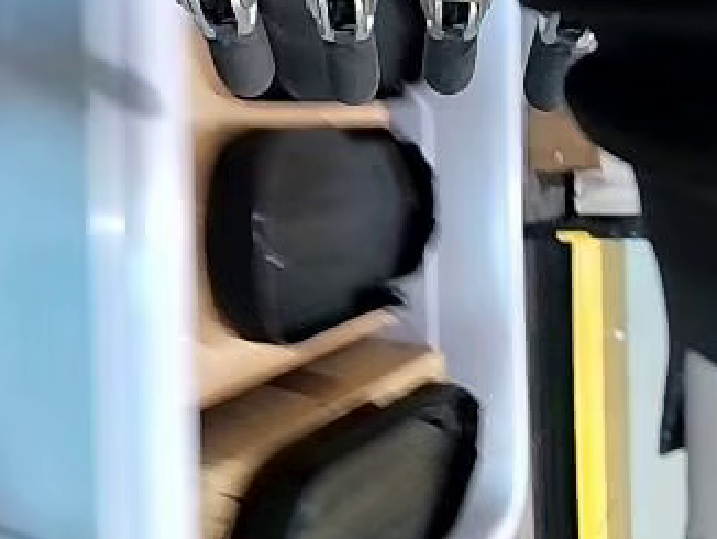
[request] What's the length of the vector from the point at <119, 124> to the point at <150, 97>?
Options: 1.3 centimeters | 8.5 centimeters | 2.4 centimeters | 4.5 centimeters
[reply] 1.3 centimeters
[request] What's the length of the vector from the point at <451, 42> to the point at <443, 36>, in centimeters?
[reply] 0.3 centimeters
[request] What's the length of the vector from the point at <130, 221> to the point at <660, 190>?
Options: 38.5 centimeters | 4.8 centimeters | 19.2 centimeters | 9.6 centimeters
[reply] 19.2 centimeters
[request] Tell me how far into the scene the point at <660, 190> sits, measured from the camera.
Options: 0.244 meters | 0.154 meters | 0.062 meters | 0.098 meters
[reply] 0.062 meters
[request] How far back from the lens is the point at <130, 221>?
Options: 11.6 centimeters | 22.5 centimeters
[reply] 22.5 centimeters
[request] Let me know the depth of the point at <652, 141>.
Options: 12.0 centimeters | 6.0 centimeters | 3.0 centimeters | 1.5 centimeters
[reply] 6.0 centimeters
